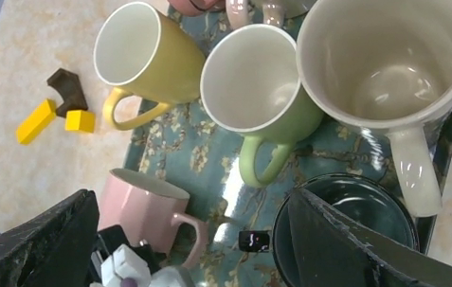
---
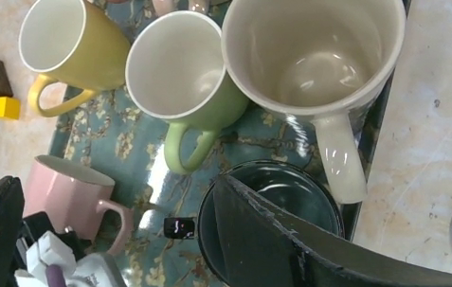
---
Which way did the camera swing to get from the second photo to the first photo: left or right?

Left.

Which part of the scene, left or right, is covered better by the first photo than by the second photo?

Left.

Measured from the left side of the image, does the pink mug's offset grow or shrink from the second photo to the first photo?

Grow.

